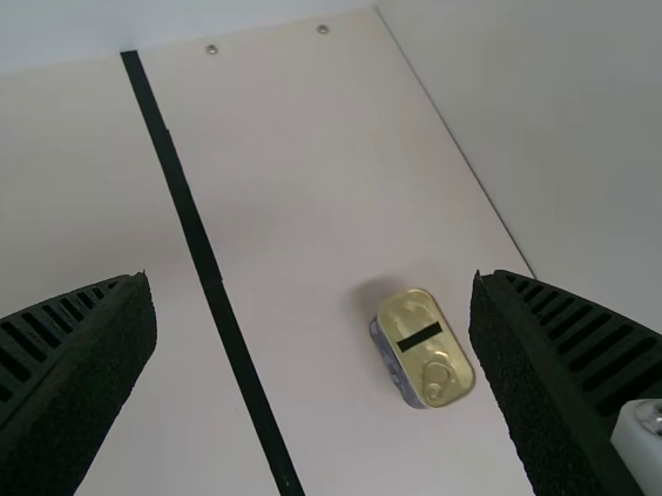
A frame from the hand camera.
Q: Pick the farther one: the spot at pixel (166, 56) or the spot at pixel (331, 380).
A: the spot at pixel (166, 56)
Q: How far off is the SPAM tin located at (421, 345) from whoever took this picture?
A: 389 millimeters
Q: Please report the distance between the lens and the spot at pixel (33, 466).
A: 68 millimeters
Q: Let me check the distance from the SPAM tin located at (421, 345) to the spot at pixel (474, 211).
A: 189 millimeters
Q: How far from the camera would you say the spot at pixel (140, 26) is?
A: 500 millimeters
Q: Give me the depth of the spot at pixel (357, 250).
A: 466 millimeters
